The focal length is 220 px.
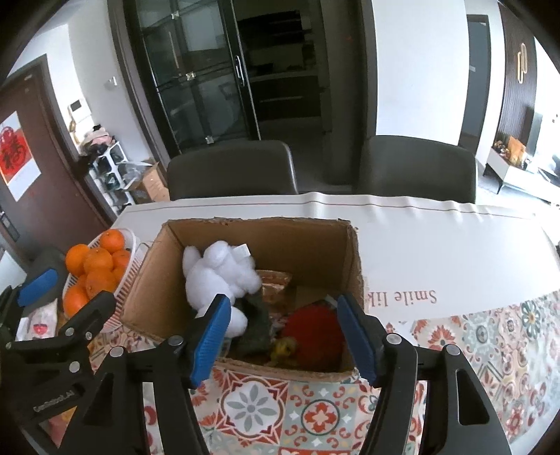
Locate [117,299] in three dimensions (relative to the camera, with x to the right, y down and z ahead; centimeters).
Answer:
(-29.0, 10.1, 28.6)

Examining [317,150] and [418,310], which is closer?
[418,310]

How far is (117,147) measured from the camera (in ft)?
3.980

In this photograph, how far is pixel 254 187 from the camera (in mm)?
509

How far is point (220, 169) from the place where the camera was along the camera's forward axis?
1.645 feet

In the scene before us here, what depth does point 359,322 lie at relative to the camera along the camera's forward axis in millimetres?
87

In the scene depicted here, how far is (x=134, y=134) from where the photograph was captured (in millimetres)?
1194

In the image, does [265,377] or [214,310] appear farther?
[265,377]

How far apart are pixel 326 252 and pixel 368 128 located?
110.4 cm

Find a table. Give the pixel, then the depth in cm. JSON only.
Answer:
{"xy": [438, 242], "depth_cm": 34.7}

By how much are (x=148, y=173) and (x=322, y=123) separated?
131.1cm

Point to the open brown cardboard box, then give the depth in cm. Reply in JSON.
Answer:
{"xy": [317, 242], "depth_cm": 23.5}

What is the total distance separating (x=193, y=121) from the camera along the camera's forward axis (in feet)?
4.059

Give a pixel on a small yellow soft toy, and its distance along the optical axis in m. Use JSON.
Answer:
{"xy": [284, 350], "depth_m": 0.218}

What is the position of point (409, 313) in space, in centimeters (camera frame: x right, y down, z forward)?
(19.2, 11.0, 27.4)

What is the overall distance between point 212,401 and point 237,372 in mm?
59

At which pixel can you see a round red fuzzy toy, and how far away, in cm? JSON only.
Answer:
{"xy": [313, 333], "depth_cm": 21.8}

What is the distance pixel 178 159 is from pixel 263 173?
0.247 metres

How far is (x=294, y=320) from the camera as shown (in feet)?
0.752

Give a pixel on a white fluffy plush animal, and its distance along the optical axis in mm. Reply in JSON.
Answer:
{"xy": [219, 273], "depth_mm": 223}

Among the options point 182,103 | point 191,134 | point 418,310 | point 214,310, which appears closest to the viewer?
point 214,310

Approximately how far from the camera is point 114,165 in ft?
3.988
